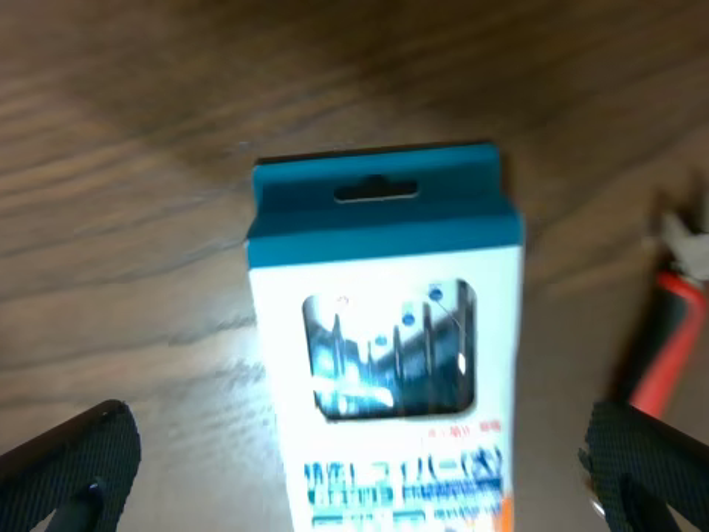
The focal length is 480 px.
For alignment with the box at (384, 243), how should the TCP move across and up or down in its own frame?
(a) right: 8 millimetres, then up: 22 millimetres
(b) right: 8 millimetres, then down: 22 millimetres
a
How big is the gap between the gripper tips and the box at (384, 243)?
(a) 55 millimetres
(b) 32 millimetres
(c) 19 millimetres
a
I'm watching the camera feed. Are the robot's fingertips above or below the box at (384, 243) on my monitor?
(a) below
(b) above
a
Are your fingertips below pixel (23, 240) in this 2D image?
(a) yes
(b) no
a
